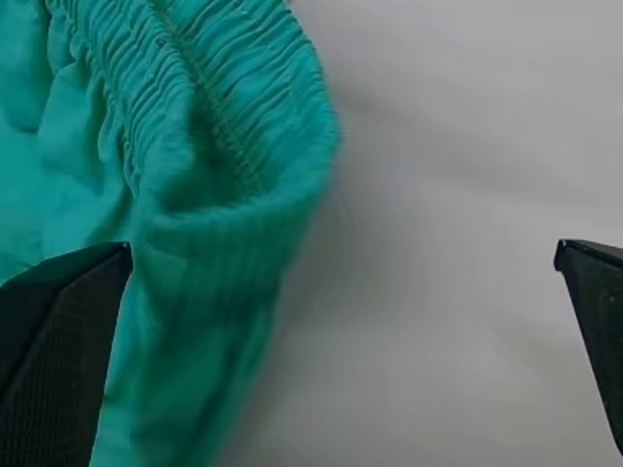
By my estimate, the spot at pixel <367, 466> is 12.7 centimeters from the camera.
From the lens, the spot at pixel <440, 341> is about 13.7 centimeters away.
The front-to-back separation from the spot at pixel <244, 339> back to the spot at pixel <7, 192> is 4.5 centimeters.
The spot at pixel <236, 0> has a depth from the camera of 13.8 centimeters.
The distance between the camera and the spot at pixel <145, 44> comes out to 13.0 centimeters.
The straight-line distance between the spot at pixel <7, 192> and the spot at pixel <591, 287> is 14.9 centimeters.
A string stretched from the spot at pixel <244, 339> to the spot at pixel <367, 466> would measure 3.4 centimeters.
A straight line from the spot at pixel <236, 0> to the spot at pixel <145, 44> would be 2.3 centimeters long.
